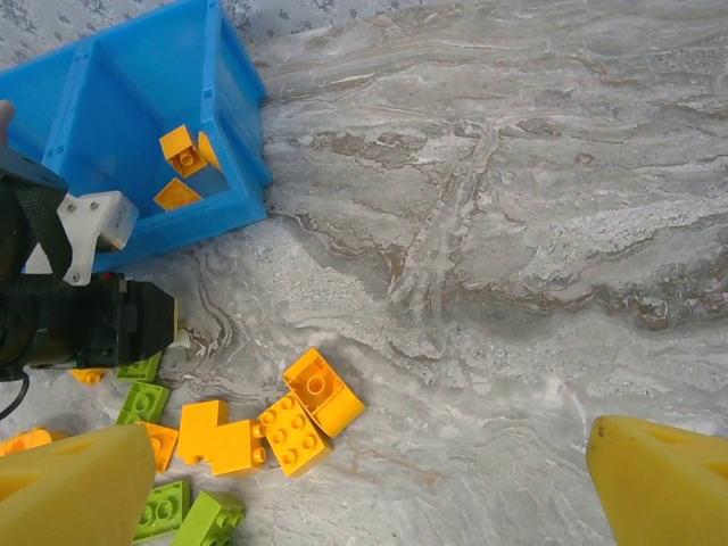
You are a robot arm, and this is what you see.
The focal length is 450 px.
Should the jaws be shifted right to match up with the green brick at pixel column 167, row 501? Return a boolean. false
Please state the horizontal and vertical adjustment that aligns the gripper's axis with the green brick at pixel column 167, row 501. 5.5 inches left, 8.2 inches down.
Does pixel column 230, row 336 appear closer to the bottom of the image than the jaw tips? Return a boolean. False.
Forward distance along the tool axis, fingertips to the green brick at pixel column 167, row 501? 5.7 inches forward.
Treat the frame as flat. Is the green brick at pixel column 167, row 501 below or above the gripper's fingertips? Below.
